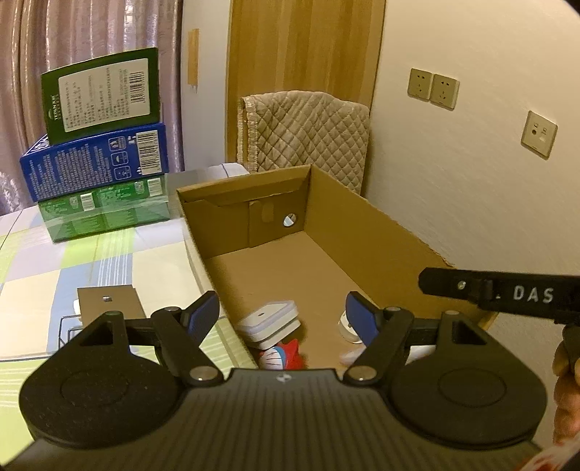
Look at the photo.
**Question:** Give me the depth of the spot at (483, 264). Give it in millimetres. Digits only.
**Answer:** 605

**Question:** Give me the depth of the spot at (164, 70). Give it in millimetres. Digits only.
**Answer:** 1113

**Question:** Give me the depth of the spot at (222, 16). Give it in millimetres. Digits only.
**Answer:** 523

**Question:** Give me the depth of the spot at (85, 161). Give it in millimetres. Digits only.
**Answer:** 347

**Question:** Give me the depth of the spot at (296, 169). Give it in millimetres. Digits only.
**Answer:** 401

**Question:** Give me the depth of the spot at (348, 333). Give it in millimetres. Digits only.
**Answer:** 304

